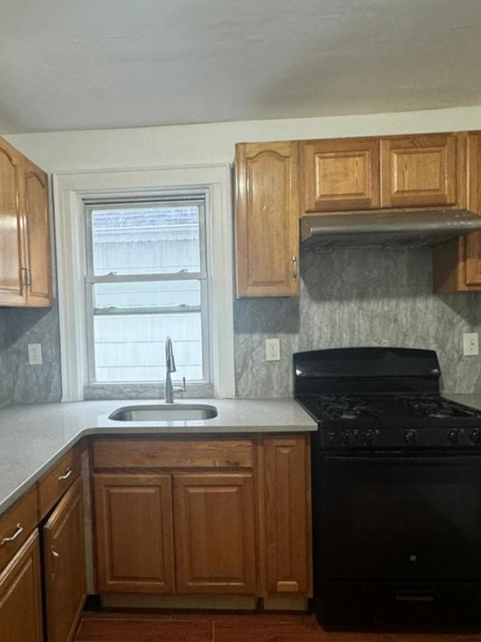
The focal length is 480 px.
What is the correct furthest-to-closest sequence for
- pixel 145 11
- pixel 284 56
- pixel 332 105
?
1. pixel 332 105
2. pixel 284 56
3. pixel 145 11

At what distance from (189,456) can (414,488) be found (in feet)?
3.19

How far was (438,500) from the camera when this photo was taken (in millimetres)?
2151

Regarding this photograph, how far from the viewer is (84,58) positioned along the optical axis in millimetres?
1921

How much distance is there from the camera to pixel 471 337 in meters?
2.81

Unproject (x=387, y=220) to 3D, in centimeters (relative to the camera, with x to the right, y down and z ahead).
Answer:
(64, -45, 232)

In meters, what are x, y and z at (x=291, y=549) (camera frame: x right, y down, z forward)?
(0.21, 1.04, 2.19)

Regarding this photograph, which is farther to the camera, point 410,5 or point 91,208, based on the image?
point 91,208

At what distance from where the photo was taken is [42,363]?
264 cm

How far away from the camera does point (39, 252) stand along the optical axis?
7.90 ft

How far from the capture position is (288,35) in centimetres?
191

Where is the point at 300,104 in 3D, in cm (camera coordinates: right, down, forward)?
(28, -110, 255)

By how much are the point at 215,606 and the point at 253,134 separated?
7.99 feet

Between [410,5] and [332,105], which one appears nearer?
[410,5]

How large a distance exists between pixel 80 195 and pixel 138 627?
224cm

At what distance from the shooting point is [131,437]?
2.11 m

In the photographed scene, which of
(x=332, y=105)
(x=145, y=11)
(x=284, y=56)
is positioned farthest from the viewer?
(x=332, y=105)

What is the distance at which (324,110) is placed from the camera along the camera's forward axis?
8.70 feet

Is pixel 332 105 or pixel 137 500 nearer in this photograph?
pixel 137 500

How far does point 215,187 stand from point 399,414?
152 centimetres

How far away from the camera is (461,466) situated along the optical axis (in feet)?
7.09

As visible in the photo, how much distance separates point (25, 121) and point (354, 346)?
2.18 meters

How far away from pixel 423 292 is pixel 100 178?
6.26ft
